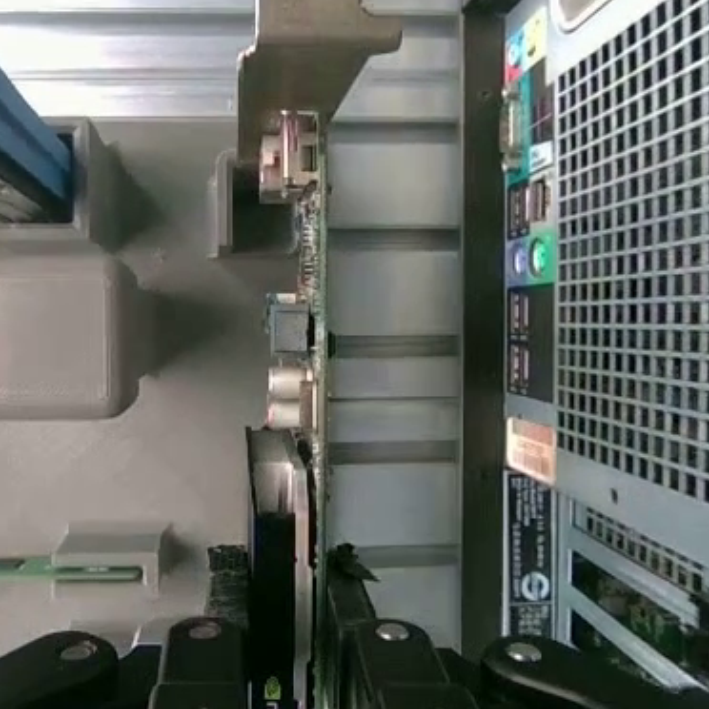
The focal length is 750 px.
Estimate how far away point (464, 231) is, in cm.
26.2
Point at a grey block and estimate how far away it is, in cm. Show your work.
Location: (58, 340)
Edge pixels: (58, 248), (58, 418)
Size in pixels = 418 - 248 = 170 px
Physical size ~ 3.0 cm
Depth = focal length * physical size / size in pixels = 750 * 3.0 / 170 = 13.2 cm
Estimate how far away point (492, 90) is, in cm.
26.0
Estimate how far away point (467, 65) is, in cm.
26.1
